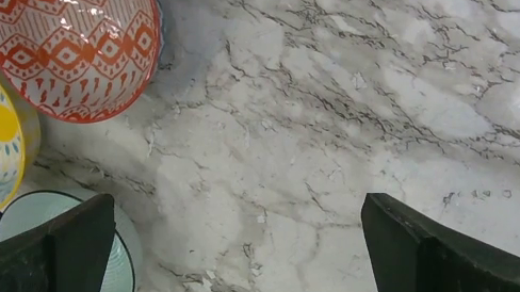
<question>In image terms, is the bowl at [75, 15] left of the end effector? True or false?</question>
<answer>true</answer>
<question>Please estimate how far the bowl at [75, 15] lies ahead of the gripper tips along its pointing axis. (Unit: centimetres) No need to be exact.</question>
<answer>18</answer>
